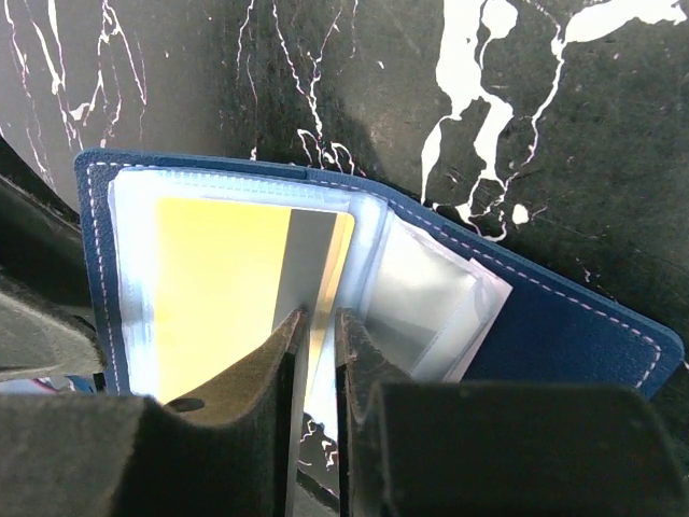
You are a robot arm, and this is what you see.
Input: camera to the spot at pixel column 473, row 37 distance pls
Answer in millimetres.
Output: 103
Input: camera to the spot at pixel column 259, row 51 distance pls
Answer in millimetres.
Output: 142
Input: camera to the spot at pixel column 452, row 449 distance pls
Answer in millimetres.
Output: 31
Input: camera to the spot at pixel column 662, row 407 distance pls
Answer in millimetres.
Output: 105
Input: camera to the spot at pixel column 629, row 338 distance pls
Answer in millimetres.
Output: 103
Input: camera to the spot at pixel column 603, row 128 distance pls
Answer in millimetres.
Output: 94
